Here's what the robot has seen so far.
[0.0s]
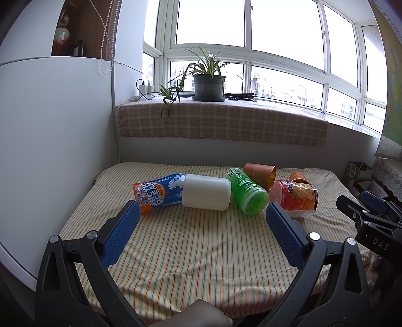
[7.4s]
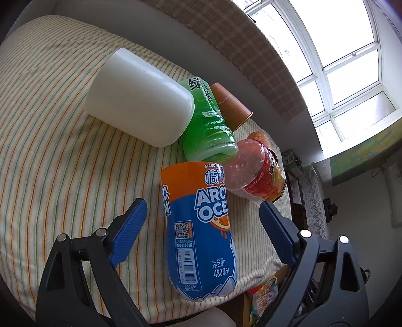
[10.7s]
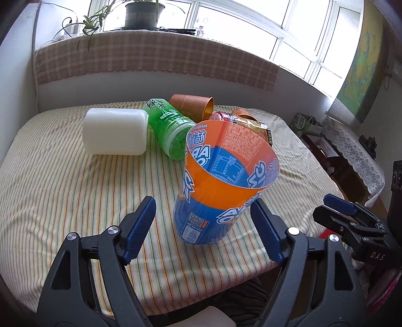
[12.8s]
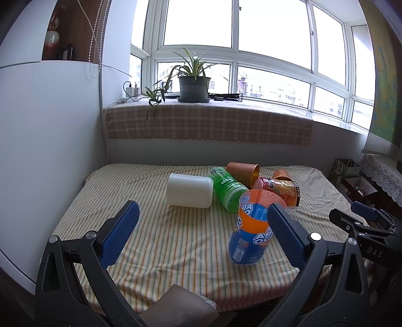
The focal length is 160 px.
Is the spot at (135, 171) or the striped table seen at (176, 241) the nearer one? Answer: the striped table seen at (176, 241)
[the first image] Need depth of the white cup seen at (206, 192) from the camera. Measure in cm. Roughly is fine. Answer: 30 centimeters
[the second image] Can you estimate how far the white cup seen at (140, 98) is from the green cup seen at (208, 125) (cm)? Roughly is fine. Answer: 8 centimeters
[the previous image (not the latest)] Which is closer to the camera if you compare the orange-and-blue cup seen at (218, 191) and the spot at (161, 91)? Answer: the orange-and-blue cup seen at (218, 191)
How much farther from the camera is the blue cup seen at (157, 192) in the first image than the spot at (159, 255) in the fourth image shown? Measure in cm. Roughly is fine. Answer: 7 centimeters
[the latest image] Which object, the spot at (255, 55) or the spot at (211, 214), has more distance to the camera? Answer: the spot at (255, 55)
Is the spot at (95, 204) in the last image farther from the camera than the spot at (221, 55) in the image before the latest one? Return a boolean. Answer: false
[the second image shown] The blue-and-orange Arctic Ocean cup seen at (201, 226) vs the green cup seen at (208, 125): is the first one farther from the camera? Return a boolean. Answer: false
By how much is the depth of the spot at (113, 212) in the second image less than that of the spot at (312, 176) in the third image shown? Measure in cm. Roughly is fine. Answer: 19 centimeters
